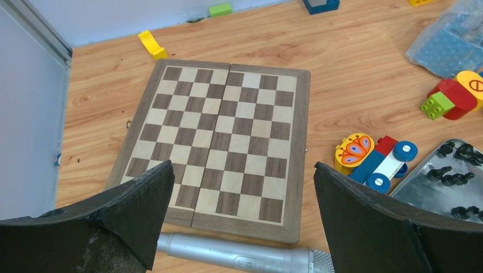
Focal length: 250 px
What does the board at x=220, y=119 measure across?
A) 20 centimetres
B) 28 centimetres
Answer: B) 28 centimetres
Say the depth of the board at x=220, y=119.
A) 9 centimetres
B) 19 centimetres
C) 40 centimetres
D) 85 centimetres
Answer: C) 40 centimetres
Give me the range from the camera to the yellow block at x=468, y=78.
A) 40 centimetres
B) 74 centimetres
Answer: A) 40 centimetres
